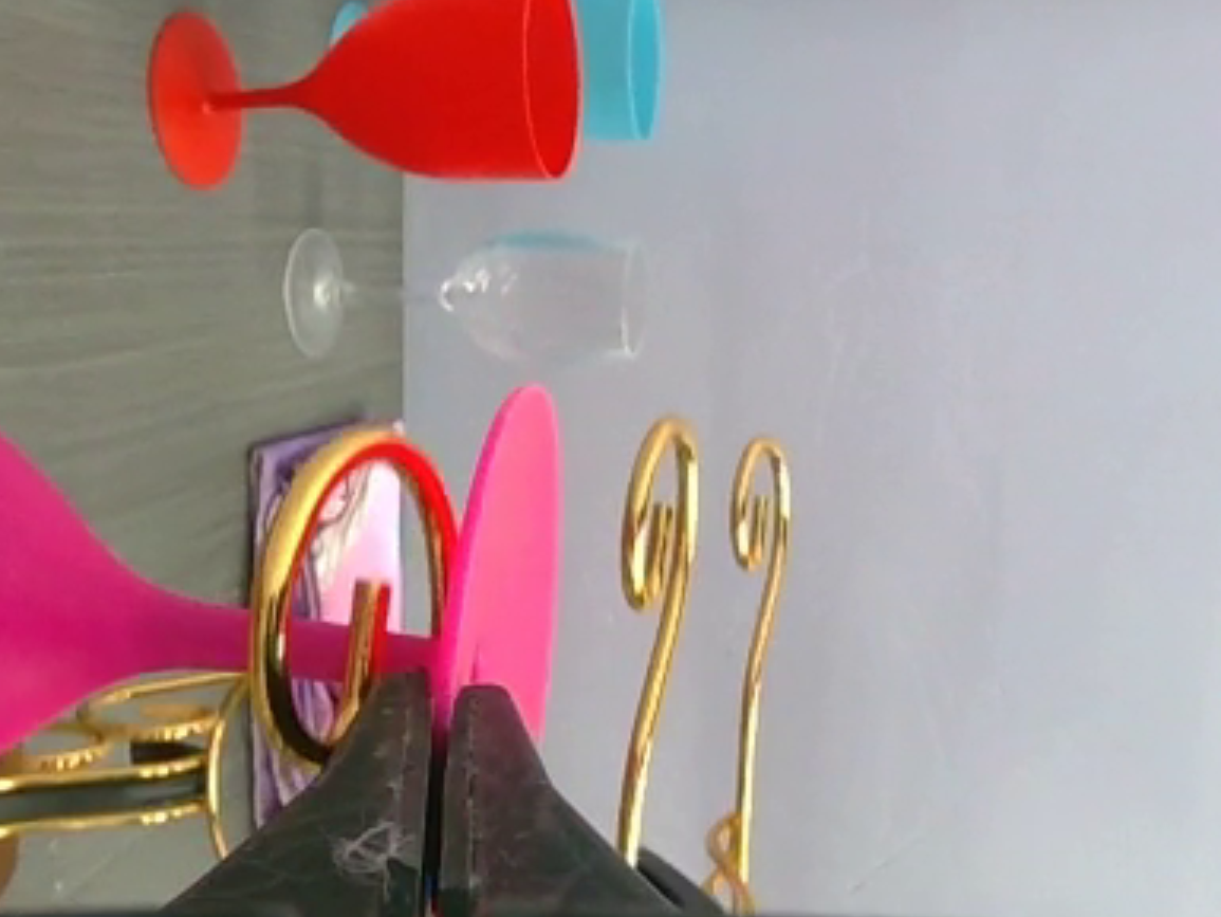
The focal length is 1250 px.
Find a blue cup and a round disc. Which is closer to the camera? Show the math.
Blue cup: at (616, 4), depth ≈ 61.4 cm
Round disc: at (195, 71), depth ≈ 54.7 cm
Depths: 54.7 < 61.4
Closer to the camera: round disc
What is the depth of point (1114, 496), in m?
0.738
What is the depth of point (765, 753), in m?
0.845
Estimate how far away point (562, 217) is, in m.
0.813
